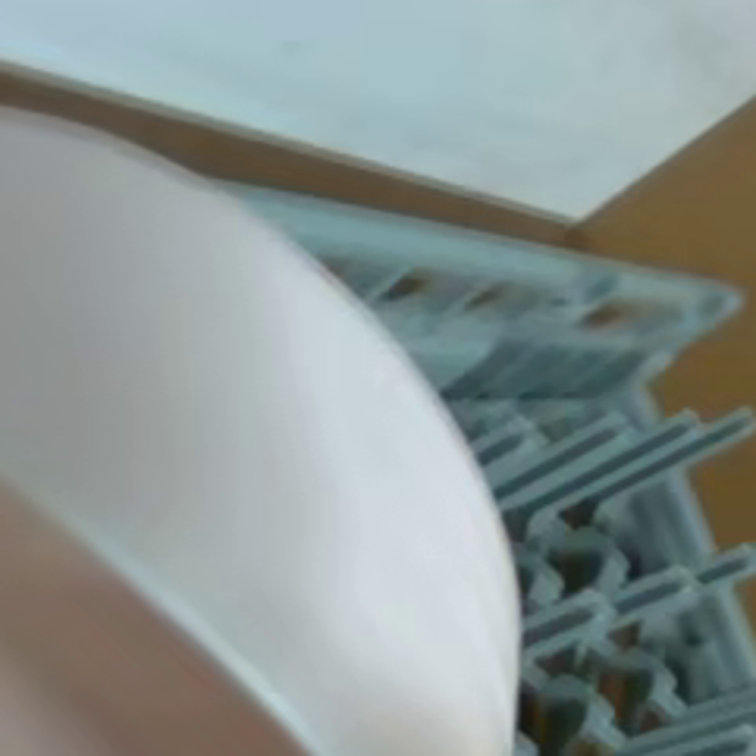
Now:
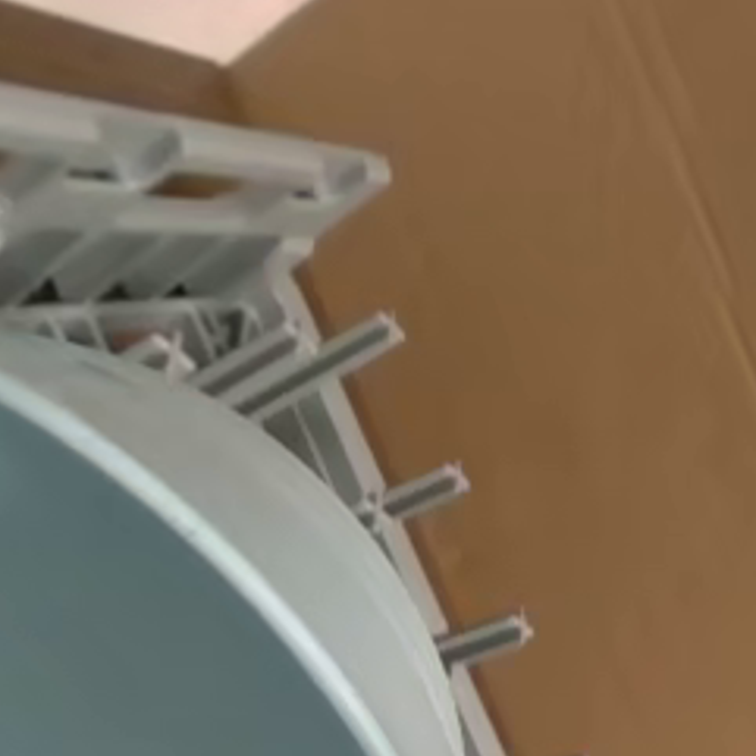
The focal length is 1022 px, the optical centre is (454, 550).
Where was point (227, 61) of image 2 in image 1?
[578, 221]
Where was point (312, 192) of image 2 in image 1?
[682, 317]
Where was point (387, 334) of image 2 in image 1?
[743, 426]
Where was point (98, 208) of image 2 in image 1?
[547, 327]
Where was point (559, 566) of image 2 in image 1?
out of view
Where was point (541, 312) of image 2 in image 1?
out of view
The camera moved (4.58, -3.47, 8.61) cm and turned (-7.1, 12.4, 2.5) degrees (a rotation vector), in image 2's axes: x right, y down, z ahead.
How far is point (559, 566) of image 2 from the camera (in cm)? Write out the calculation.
In image 1: out of view, so can't triangulate
Depth by eye ≈ 44.2 cm
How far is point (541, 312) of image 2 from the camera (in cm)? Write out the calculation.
In image 1: out of view, so can't triangulate
Depth by eye ≈ 42.4 cm
